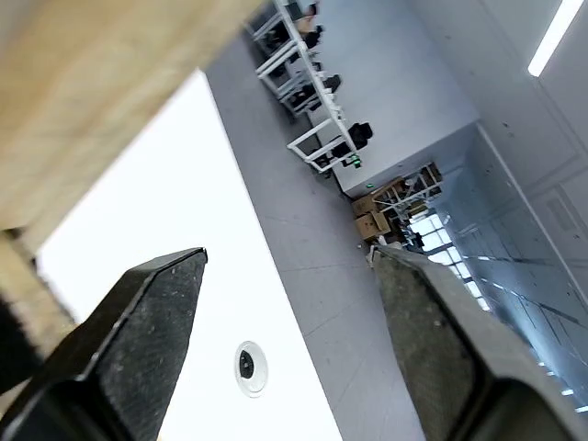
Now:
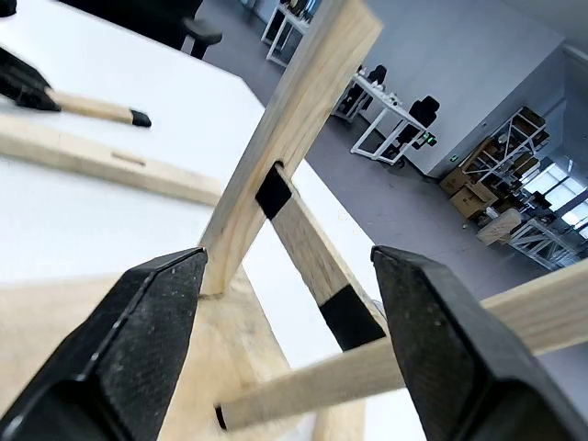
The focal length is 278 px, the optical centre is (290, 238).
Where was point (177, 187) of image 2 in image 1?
out of view
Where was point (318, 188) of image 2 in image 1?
[231, 185]
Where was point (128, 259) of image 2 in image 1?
out of view
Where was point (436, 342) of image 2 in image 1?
on the gripper
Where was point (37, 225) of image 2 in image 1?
out of view
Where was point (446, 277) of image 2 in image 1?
on the gripper
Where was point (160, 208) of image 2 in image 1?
out of view
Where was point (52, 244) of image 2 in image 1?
out of view
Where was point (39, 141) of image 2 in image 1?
out of view
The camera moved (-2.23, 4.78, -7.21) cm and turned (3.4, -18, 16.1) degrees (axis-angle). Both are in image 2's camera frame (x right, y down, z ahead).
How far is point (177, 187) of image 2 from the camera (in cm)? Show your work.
Match in image 1: out of view, so can't triangulate
Depth: about 31.1 cm
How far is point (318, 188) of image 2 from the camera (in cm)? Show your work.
Match in image 1: (231, 185)
Lens distortion: small
With the camera's turn undone = (231, 185) rotated by (-3.4, 18, -16.1) degrees = (309, 209)
Shift in y = 209 - 188 = 21 px
Pixels from centre = 209 - 238 = -29 px
Depth = (focal length * move down - pixels from centre * move ahead) / shift = (278 * 4.78 - (-29) * (-7.21)) / 21 = (1328.84 - 209.09) / 21 = 1119.75 / 21 = 53.3 cm
